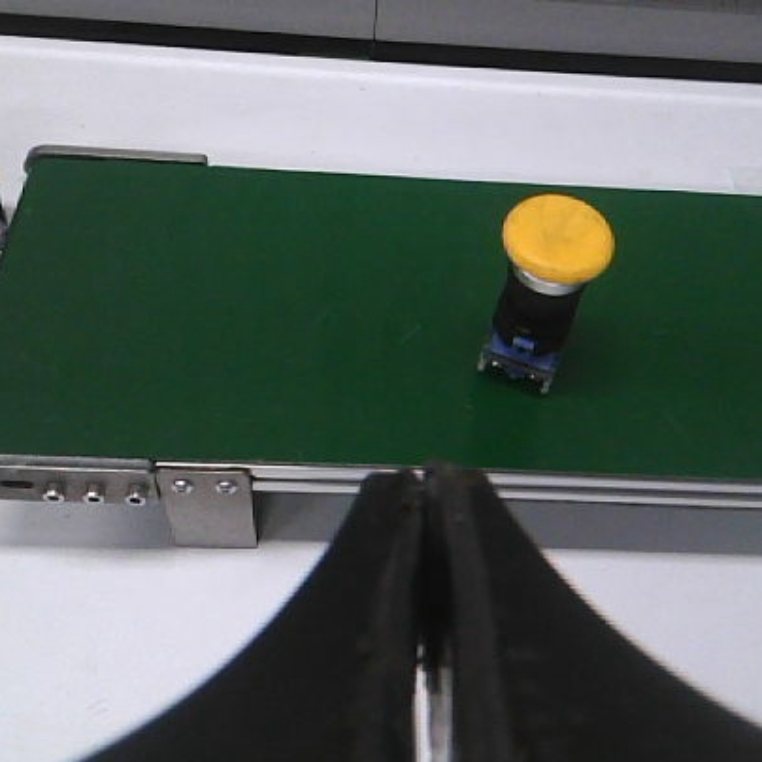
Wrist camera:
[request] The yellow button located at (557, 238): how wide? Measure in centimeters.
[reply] It's about 3.7 centimeters across.
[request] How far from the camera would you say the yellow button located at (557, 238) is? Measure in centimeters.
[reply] 30.8 centimeters from the camera.
